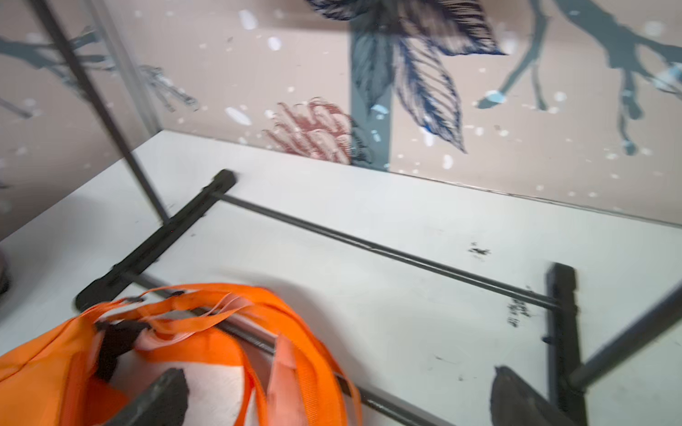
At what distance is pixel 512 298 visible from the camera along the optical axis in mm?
412

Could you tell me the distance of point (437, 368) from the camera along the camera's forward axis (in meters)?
0.356

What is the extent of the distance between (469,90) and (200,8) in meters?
0.528

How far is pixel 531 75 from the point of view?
0.468 meters

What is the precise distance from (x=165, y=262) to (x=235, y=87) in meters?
0.389

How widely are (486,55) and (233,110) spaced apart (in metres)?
0.532

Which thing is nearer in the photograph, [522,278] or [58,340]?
[58,340]

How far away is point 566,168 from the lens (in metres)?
0.528

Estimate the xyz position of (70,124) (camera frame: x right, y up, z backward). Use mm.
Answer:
(-589, 181, -655)

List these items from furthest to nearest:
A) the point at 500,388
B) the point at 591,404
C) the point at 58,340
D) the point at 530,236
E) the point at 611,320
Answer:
1. the point at 530,236
2. the point at 611,320
3. the point at 591,404
4. the point at 58,340
5. the point at 500,388

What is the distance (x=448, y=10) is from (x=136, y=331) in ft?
1.868

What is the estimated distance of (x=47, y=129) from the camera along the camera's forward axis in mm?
619

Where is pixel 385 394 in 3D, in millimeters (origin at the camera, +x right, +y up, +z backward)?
(48, -185, -339)

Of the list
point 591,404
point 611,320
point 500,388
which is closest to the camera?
point 500,388

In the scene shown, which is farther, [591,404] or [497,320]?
[497,320]

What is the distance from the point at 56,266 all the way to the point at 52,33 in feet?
1.116

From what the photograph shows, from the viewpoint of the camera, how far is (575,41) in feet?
1.390

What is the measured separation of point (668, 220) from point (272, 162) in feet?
2.343

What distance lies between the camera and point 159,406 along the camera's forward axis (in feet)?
0.268

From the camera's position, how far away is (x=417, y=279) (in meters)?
0.439

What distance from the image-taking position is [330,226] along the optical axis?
0.520m

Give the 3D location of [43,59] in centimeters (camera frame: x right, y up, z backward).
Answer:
(-58.6, 28.3, -58.9)

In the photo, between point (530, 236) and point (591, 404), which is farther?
point (530, 236)
